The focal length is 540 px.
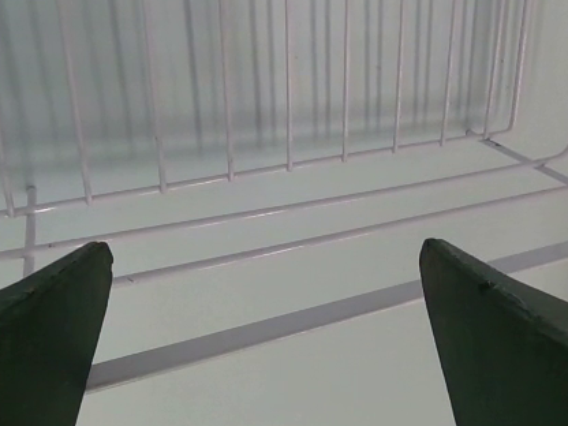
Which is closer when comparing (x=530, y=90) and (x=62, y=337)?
(x=62, y=337)

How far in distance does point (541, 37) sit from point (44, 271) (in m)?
0.302

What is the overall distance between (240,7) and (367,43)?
69 millimetres

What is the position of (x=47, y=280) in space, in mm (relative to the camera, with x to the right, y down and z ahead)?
(-50, 14, 112)

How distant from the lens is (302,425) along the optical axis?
0.329 m

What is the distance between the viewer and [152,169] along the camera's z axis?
0.243 m

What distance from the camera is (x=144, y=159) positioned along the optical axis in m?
0.240

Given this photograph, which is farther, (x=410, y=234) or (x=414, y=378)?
(x=414, y=378)

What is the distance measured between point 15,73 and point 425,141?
208 millimetres

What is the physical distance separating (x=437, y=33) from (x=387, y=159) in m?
0.071

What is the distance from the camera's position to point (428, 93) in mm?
289

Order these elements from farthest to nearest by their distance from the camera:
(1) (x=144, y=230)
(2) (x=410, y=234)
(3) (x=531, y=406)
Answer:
1. (2) (x=410, y=234)
2. (1) (x=144, y=230)
3. (3) (x=531, y=406)

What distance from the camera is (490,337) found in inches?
4.08

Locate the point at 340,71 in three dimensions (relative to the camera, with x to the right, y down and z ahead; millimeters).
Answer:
(28, -71, 264)

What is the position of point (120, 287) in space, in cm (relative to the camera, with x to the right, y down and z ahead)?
(-7.8, 3.5, 25.4)

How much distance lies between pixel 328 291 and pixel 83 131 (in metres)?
0.157

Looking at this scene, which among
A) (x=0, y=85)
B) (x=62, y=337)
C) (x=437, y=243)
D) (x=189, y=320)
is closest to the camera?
(x=62, y=337)

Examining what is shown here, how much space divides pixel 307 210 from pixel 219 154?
0.059 m

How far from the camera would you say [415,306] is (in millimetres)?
336

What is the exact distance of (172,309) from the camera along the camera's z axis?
26.9 cm

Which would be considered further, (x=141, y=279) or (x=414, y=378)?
(x=414, y=378)

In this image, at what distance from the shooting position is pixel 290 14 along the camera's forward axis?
24.1 centimetres

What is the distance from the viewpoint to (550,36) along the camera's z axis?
0.311m
